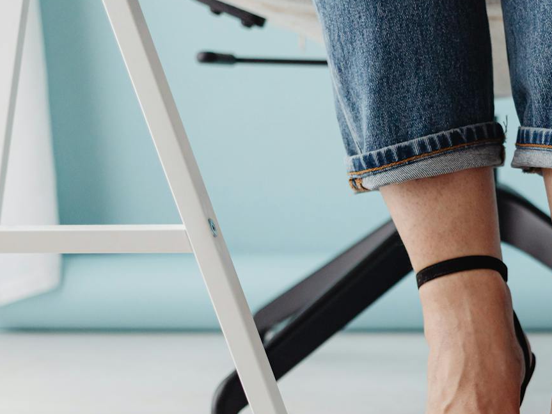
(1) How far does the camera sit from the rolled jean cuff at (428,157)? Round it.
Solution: 1.1 metres
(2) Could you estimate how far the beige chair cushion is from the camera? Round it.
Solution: 1.3 metres
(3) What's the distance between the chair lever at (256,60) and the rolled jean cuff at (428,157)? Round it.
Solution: 0.5 metres
